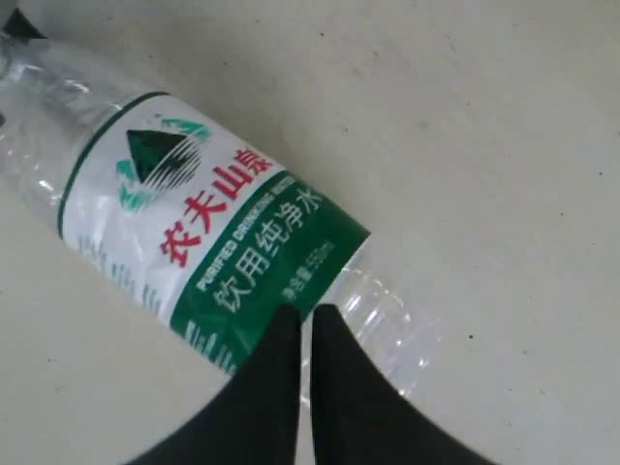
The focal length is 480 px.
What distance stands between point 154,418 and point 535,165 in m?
0.205

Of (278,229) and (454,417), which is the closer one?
(278,229)

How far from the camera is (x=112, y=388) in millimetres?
237

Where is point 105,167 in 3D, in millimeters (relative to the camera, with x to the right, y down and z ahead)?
(-74, -17, 175)

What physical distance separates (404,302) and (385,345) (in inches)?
0.81

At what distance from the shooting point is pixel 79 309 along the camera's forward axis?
0.236 metres

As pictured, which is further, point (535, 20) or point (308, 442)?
point (308, 442)

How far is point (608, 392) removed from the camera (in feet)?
0.604

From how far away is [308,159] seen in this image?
20.3 centimetres

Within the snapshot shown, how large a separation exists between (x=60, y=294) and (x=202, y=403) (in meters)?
0.089

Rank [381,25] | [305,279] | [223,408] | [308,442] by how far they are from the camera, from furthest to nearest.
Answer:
1. [308,442]
2. [381,25]
3. [305,279]
4. [223,408]

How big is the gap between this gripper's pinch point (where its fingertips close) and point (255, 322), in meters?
0.045

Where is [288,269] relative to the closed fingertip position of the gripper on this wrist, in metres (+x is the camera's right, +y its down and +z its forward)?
(-0.006, -0.013, 0.042)

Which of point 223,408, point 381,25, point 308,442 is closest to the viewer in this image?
point 223,408

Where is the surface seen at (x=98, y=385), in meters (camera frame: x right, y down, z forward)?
(-0.104, 0.085, 0.239)

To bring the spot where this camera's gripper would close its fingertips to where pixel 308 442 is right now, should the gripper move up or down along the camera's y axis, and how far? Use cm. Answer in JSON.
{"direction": "down", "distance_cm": 7.1}

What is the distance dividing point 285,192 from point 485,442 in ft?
0.433

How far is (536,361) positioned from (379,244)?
0.076 m

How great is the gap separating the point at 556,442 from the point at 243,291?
139 millimetres

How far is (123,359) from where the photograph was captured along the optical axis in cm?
23.4

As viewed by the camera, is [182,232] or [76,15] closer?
[182,232]

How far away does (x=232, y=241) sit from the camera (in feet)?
0.536

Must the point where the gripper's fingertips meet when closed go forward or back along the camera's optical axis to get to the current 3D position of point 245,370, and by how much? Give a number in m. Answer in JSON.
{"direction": "back", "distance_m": 0.035}

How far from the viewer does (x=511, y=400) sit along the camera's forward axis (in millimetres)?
193

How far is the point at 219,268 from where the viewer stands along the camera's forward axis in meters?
0.164

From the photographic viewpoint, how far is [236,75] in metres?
0.207

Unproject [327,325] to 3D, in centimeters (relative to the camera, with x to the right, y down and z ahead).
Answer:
(0.4, 2.4, 10.3)
